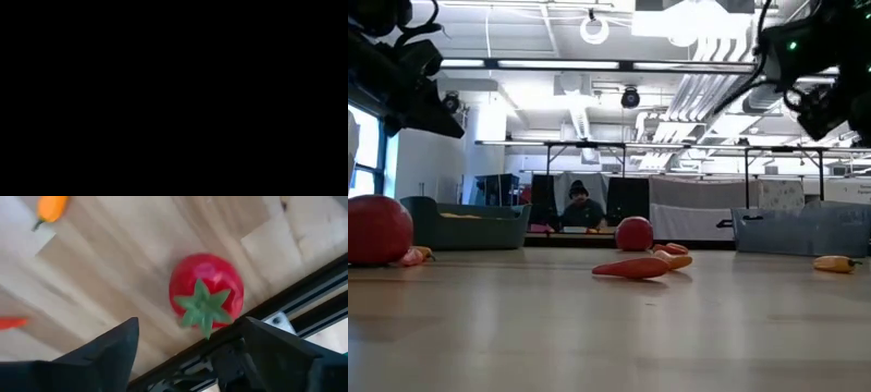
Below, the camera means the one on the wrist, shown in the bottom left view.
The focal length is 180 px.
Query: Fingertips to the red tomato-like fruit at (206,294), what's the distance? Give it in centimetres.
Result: 3.4
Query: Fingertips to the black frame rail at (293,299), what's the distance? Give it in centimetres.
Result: 15.1
